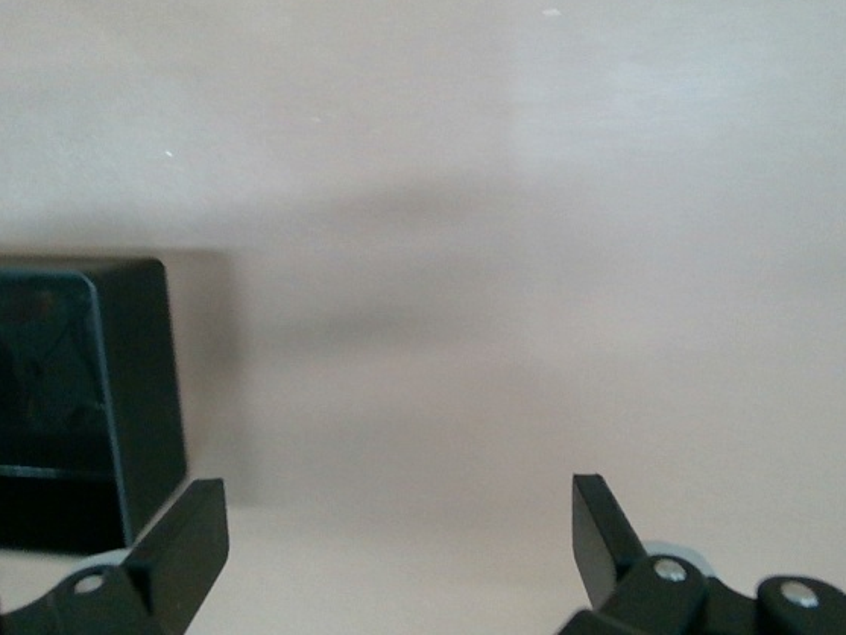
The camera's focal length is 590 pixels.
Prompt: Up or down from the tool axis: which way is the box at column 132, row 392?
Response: You'd move down.

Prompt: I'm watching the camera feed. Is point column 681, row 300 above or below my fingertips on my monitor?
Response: In the camera image, point column 681, row 300 is above the fingertips.

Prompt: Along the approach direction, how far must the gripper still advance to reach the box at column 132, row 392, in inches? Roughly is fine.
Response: Looks like 12 inches.

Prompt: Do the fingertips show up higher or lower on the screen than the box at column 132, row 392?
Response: The fingertips are lower in the picture.

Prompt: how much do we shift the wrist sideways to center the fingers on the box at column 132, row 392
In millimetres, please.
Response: 229 millimetres left, roughly.

